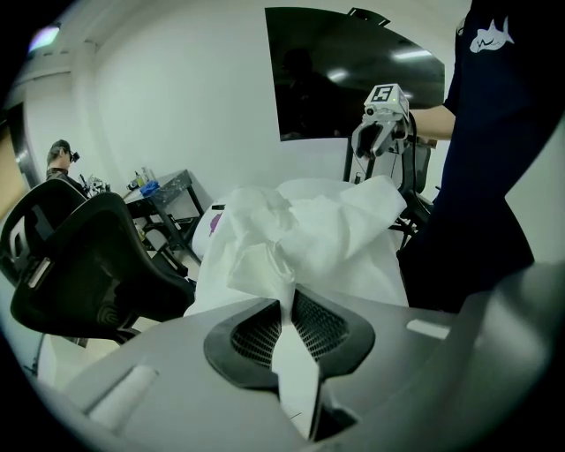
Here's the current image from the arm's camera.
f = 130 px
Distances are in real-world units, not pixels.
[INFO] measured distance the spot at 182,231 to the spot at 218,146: 86.8 cm
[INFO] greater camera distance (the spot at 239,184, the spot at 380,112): the spot at 239,184
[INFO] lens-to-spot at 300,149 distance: 102.1 cm
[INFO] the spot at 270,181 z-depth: 119.6 cm
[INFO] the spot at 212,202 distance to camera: 129.4 cm
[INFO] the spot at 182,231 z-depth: 111.4 cm
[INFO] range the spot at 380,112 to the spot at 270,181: 105.4 cm
